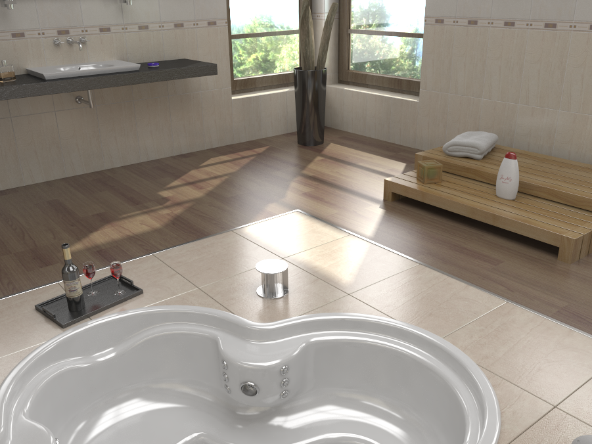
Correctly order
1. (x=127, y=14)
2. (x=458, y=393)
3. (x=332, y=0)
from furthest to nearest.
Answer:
(x=332, y=0), (x=127, y=14), (x=458, y=393)

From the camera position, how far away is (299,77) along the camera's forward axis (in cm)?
495

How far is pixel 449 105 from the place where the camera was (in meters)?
4.64

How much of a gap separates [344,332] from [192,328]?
0.66 meters

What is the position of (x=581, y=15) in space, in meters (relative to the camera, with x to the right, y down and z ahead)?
(1.79, -1.30, 3.69)

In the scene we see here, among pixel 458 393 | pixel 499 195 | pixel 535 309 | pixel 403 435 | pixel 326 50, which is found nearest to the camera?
pixel 458 393

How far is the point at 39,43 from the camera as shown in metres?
4.03

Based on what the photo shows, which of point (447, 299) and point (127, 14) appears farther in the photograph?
point (127, 14)

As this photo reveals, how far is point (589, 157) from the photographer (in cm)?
387

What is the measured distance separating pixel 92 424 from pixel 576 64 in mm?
3526

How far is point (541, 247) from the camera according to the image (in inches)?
122

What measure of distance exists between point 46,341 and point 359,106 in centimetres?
383

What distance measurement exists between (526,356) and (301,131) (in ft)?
10.9

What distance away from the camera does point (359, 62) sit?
5.55 meters

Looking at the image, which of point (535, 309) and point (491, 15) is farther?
point (491, 15)

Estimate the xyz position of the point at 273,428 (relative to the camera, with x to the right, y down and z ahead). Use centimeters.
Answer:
(-9, 86, 241)

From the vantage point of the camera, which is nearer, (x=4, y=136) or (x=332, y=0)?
(x=4, y=136)

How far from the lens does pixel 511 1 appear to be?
13.2ft

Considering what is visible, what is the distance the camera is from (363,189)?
159 inches

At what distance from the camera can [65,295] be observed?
2672 millimetres

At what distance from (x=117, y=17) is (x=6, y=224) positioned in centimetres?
178

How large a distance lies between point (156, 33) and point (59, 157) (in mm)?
1218

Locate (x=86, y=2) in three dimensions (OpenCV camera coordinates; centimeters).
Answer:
(-149, -156, 415)
